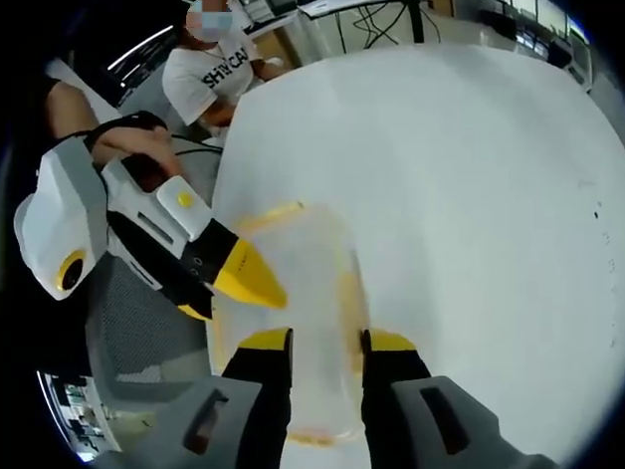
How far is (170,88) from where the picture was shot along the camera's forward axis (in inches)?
16.50

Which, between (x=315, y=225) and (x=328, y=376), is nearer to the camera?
(x=328, y=376)

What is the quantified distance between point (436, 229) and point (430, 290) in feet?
0.20

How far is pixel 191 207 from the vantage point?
0.303ft

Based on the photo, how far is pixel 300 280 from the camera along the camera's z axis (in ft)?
0.71

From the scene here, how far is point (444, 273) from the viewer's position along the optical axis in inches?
6.55

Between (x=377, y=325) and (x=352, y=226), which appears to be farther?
(x=352, y=226)

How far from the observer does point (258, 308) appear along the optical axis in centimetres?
22.4

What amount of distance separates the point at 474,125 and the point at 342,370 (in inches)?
13.40

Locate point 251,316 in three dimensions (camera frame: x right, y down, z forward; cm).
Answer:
(-7.2, 9.4, 22.5)

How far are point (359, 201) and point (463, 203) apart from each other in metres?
0.11

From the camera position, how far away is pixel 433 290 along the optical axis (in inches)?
6.52

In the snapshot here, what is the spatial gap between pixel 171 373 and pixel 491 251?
0.41 meters

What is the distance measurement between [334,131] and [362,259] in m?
0.18

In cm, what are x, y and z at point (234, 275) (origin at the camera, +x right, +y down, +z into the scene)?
(-4.1, 2.1, 10.4)

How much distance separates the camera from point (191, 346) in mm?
240

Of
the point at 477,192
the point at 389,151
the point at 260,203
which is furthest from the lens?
the point at 260,203

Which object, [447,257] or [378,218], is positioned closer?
[447,257]

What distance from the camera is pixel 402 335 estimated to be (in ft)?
0.53

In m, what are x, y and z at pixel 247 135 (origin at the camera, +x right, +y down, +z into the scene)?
(-0.121, -0.181, 0.346)

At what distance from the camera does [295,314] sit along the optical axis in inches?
8.14

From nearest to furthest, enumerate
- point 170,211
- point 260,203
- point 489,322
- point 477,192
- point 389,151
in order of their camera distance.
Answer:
point 170,211 → point 489,322 → point 477,192 → point 389,151 → point 260,203

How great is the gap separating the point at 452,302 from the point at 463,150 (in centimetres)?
17.8
